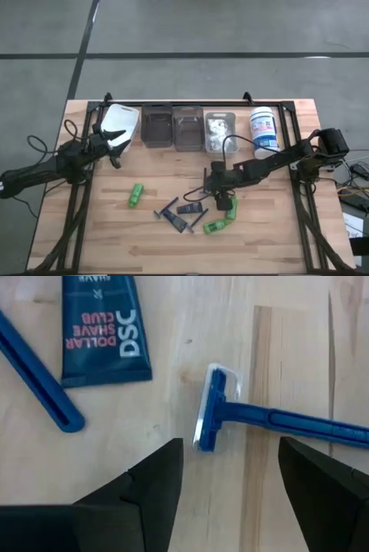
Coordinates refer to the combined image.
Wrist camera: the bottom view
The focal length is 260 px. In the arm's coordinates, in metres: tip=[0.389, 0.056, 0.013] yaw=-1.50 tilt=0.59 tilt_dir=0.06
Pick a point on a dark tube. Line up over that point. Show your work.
Dark tube: at (105, 334)
Where the gripper would land: (232, 455)
Gap right in the picture ≈ -0.064 m
Gap up in the picture ≈ 0.059 m
Picture right, in the arm's axes = (cos(yaw), sin(yaw)) = (cos(-1.50), sin(-1.50)) = (0.071, -0.997)
Picture up, in the arm's axes = (-sin(yaw), cos(yaw)) = (0.997, 0.071)
Move = gap right × picture right + gap up × picture up = -0.064 × (0.071, -0.997) + 0.059 × (0.997, 0.071) = (0.054, 0.068) m
New position = tip + move = (0.389, 0.056) + (0.054, 0.068) = (0.443, 0.124) m
Distance to move = √(0.054² + 0.068²) = 0.087 m
Lined up before moving (within 0.02 m)? 0.087 ≥ 0.02, so no
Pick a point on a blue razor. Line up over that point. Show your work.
Blue razor: at (308, 425)
Where the gripper would land: (232, 455)
Gap right in the picture ≈ 0.037 m
Gap up in the picture ≈ 0.014 m
Picture right, in the arm's axes = (cos(yaw), sin(yaw)) = (cos(-1.50), sin(-1.50)) = (0.071, -0.997)
Picture up, in the arm's axes = (-sin(yaw), cos(yaw)) = (0.997, 0.071)
Move = gap right × picture right + gap up × picture up = 0.037 × (0.071, -0.997) + 0.014 × (0.997, 0.071) = (0.017, -0.036) m
New position = tip + move = (0.389, 0.056) + (0.017, -0.036) = (0.406, 0.020) m
Distance to move = √(0.017² + (-0.036)²) = 0.040 m
Lined up before moving (within 0.02 m)? 0.040 ≥ 0.02, so no
